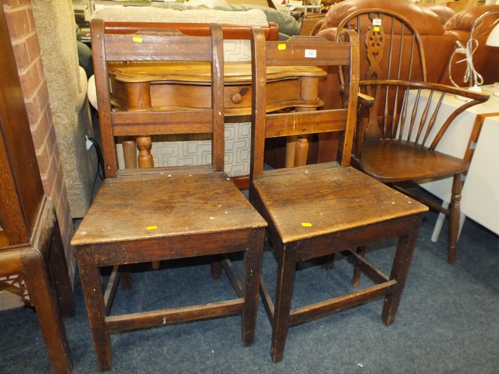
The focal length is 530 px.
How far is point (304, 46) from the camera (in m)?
1.562
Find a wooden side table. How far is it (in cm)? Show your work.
Position in the image: (197, 93)
Endpoints: (112, 87), (322, 102)
Apparent size = √((322 − 112)² + (102 − 87)²) = 211 px
Actual size ≈ 69.7 cm
Depth = focal length × actual size ÷ apparent size = 530 × 69.7 ÷ 211 = 175.1 cm
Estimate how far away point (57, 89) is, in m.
1.743
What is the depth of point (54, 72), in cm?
172.5
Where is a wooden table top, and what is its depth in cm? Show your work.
Position in the image: (201, 72)
Endpoints: (109, 70), (326, 73)
Apparent size = √((326 − 109)² + (73 − 70)²) = 217 px
Actual size ≈ 72.7 cm
Depth = focal length × actual size ÷ apparent size = 530 × 72.7 ÷ 217 = 177.6 cm
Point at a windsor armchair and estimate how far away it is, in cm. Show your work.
Position in the image: (404, 112)
Endpoints: (373, 9), (450, 262)
Apparent size = √((450 − 373)² + (262 − 9)²) = 264 px
Actual size ≈ 102.8 cm
Depth = focal length × actual size ÷ apparent size = 530 × 102.8 ÷ 264 = 206.4 cm
